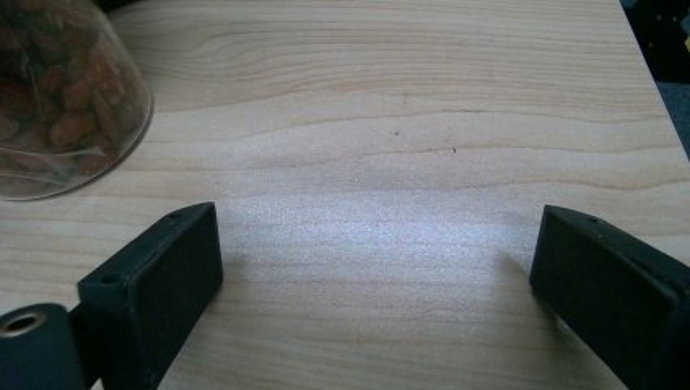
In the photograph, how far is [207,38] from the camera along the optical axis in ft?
0.669

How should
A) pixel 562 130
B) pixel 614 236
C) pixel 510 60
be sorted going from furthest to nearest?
pixel 510 60, pixel 562 130, pixel 614 236

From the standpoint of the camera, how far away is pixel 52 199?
158mm

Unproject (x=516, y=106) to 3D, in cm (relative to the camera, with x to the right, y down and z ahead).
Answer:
(8.2, -4.3, 16.9)

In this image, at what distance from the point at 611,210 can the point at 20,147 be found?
23.4cm

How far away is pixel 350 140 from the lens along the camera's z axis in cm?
16.4

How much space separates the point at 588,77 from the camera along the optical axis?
176 millimetres

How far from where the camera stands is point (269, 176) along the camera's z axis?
0.157 metres

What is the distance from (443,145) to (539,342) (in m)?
0.086

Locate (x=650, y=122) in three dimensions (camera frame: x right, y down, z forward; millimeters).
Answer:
(140, -33, 161)

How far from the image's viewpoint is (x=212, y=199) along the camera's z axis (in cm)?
15.3

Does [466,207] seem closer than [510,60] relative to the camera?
Yes

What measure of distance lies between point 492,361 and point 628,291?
2.44 inches

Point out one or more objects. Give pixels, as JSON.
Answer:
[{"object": "glass jar wall", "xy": [57, 98]}]

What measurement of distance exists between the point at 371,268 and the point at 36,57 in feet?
0.473

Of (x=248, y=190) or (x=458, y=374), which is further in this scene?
(x=248, y=190)

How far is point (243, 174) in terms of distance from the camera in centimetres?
15.8

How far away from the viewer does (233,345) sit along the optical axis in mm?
124
